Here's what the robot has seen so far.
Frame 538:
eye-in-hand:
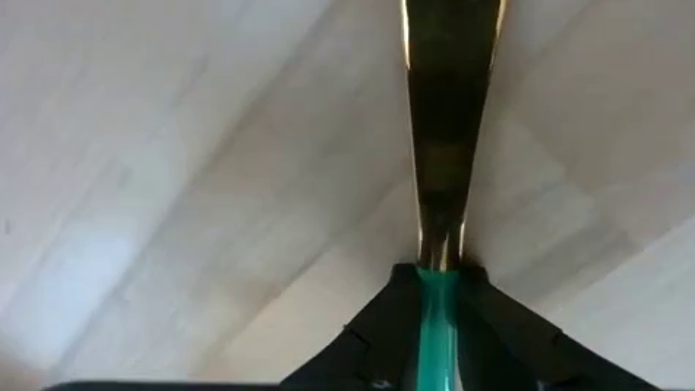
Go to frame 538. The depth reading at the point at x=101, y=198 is 4.0 in.
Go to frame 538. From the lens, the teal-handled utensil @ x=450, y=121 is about 3.2 in away.
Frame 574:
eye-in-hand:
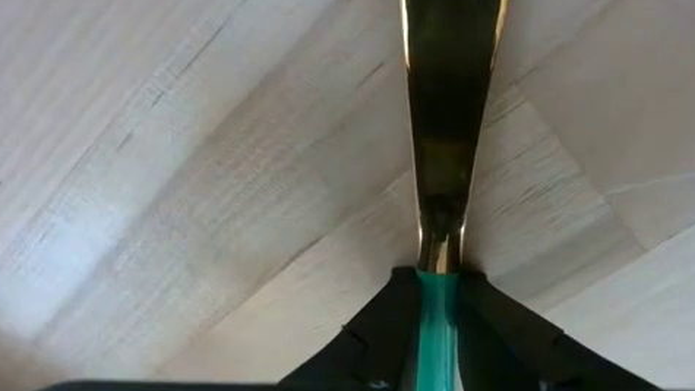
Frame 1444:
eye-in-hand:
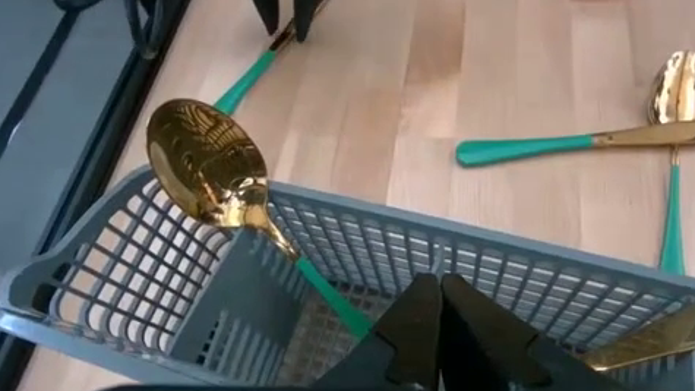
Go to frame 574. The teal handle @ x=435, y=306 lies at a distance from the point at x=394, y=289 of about 0.5 in.
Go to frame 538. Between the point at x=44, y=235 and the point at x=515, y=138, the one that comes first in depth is the point at x=515, y=138.
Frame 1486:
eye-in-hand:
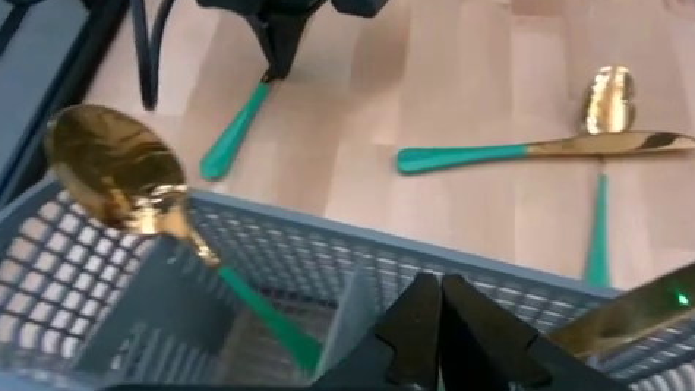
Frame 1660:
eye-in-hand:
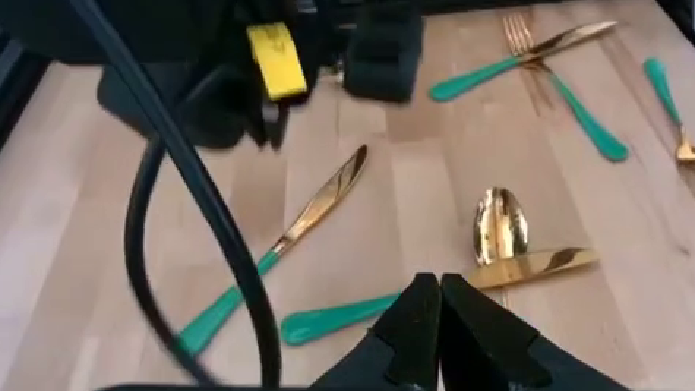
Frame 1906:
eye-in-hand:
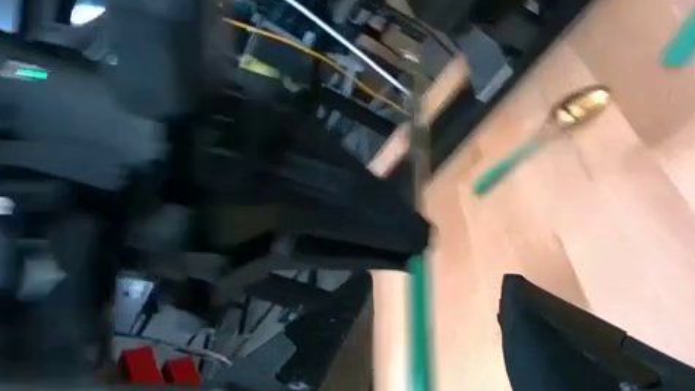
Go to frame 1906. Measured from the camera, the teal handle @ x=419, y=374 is 6.1 in away.
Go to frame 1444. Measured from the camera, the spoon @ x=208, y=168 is 7.6 in away.
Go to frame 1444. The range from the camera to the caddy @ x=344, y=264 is 11.2 in.
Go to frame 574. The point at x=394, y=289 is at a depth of 3.7 in.
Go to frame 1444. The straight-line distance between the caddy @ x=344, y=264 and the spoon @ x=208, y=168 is 4.6 in.
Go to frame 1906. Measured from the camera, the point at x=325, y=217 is 6.5 in away.
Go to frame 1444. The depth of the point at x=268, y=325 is 10.9 in.
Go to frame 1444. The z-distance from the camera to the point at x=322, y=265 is 11.9 in.
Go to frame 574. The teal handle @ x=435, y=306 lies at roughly 3.9 in from the camera.
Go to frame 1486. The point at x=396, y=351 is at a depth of 2.6 in.
